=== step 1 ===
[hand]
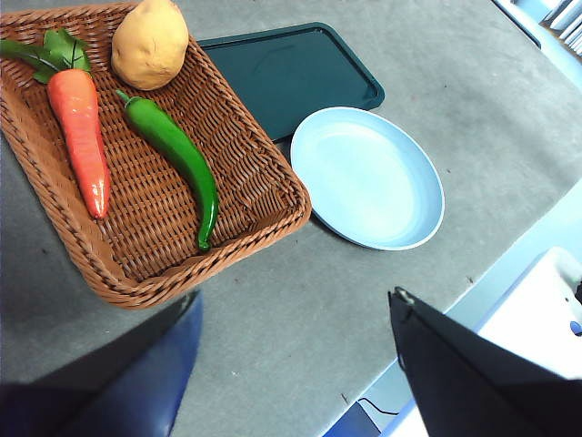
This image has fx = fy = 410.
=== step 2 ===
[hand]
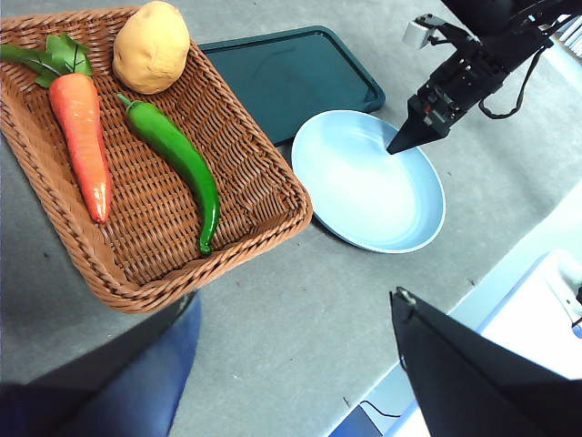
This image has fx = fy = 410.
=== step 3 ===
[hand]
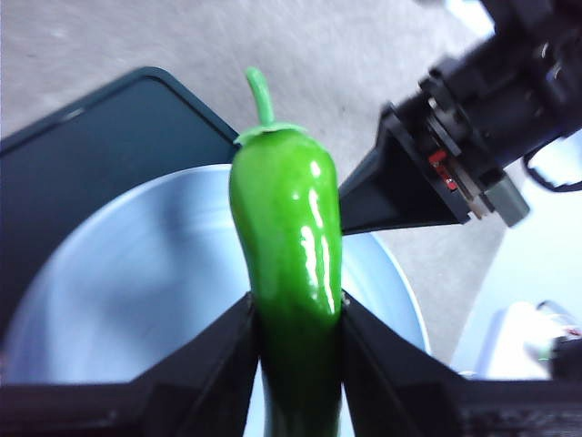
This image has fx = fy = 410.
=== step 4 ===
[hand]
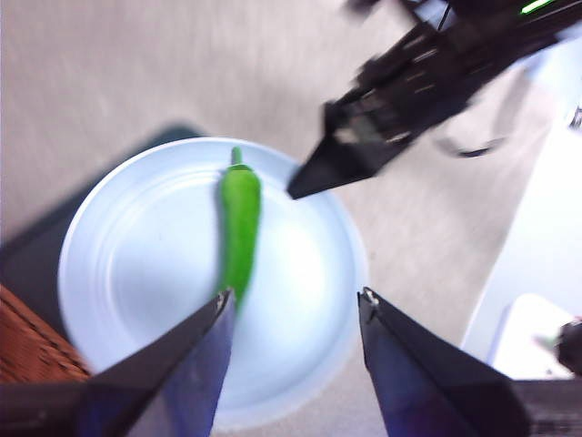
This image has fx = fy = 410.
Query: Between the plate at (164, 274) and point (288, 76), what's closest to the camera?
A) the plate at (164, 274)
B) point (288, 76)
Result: A
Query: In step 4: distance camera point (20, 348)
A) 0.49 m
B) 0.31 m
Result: B
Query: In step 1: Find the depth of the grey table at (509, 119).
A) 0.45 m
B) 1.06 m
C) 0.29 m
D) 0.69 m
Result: D
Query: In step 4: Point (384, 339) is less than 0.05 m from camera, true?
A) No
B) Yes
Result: A
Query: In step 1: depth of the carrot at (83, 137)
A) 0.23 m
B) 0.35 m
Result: B
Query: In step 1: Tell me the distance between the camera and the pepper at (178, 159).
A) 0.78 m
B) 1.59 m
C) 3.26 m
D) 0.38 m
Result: D
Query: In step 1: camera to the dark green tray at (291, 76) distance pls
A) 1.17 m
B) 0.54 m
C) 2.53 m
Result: B
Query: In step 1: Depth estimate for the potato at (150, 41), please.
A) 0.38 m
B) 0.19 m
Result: A
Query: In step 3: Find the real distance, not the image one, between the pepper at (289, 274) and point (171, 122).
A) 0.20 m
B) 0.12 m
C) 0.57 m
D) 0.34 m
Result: D
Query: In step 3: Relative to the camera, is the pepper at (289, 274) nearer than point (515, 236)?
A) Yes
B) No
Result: A
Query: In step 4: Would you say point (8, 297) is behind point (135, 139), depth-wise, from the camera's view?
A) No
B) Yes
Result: A
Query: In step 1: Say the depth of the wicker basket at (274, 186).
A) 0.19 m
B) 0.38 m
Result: B
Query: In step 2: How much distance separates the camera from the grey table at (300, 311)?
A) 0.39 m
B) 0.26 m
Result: A
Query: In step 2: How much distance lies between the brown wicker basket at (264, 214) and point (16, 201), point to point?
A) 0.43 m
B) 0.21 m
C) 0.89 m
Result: B
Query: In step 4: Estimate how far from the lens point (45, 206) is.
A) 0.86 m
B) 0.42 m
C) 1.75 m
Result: B
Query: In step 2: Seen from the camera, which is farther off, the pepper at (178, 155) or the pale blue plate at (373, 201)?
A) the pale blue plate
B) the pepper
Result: A
